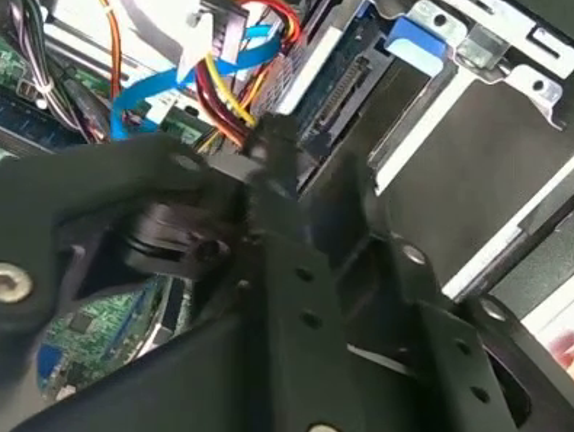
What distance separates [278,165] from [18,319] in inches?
2.95

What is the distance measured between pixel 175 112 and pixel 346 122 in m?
0.175

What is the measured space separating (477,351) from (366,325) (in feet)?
0.077

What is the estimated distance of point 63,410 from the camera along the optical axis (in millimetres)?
62

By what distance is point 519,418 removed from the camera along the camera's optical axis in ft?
0.353

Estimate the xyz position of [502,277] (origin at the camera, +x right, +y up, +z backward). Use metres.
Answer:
(0.069, -0.019, -0.187)

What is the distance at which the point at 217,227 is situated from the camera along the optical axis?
0.106 metres

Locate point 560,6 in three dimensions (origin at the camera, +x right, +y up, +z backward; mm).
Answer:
(66, 50, -138)

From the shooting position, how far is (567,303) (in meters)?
0.425

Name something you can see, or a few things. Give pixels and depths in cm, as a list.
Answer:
- disk (349, 74): 17.3 cm

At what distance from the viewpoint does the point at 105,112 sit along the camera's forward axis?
0.270 m

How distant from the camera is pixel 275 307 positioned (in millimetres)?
81

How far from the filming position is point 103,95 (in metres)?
0.330

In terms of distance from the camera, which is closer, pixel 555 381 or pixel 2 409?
pixel 2 409

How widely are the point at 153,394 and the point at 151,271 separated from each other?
0.038 meters

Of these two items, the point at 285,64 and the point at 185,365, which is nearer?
the point at 185,365

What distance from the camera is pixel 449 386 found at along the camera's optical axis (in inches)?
3.27
